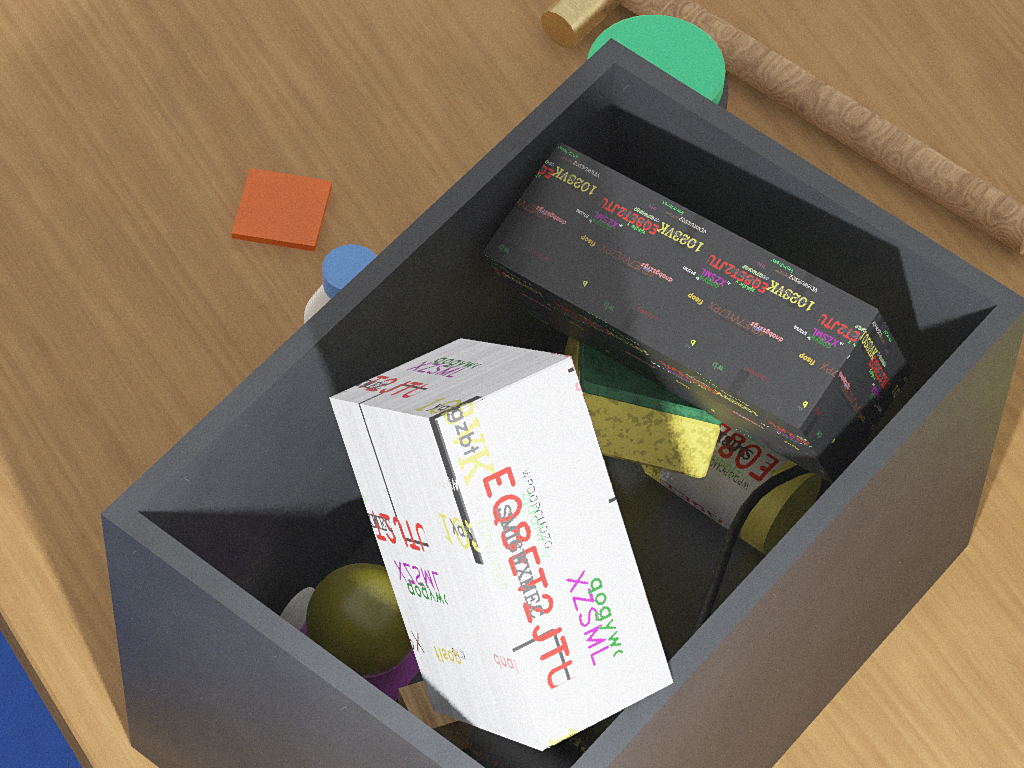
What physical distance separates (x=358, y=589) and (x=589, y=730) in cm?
16.9

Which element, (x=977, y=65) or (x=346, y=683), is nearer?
(x=346, y=683)

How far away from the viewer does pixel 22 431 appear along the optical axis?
1835 mm

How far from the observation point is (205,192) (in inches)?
76.13

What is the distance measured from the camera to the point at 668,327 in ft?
5.356

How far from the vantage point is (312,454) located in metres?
1.674

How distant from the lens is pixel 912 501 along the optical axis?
1657 millimetres

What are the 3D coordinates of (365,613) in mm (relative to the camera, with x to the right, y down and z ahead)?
(-71, 112, 1635)

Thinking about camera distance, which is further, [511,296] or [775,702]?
[511,296]

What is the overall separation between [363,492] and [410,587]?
4.8 centimetres

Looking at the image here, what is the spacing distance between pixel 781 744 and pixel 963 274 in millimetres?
264

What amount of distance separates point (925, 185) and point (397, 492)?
547mm

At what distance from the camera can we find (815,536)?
1.549 m

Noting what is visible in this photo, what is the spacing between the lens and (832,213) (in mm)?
1670

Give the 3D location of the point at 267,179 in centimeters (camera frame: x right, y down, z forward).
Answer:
(-14.1, -11.8, 193.4)

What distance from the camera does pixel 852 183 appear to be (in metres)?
1.951

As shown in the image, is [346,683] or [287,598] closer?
[346,683]
